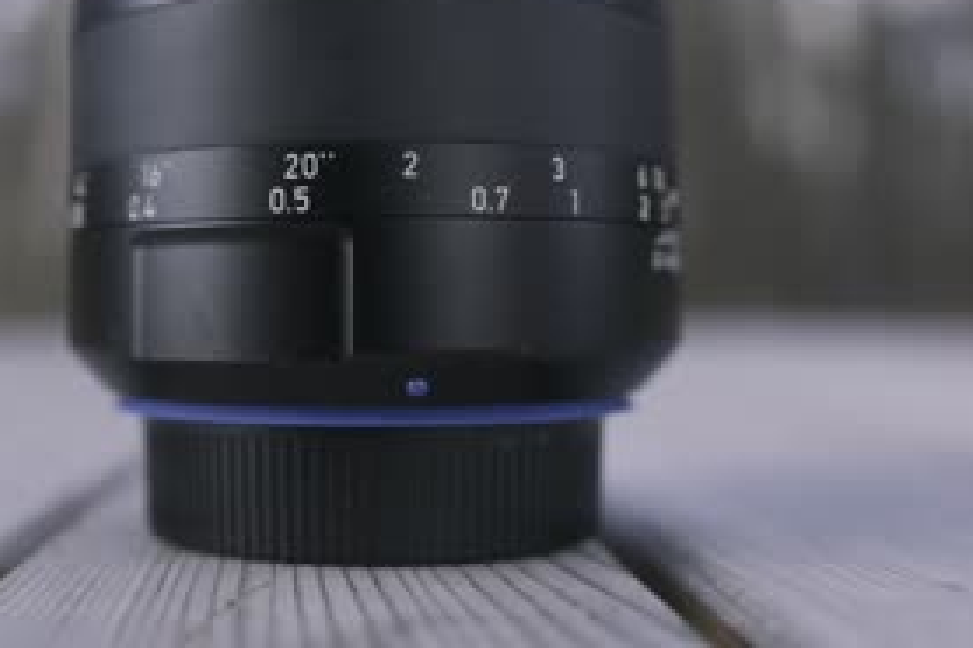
Prompt: Give the depth of the black camera lens at (372,180) relative to the camera.
A. 242 millimeters
B. 126 millimeters
Response: A. 242 millimeters

Prompt: what length is the blue accent ring at (372,415)
A. 31 millimeters
B. 67 millimeters
Response: B. 67 millimeters

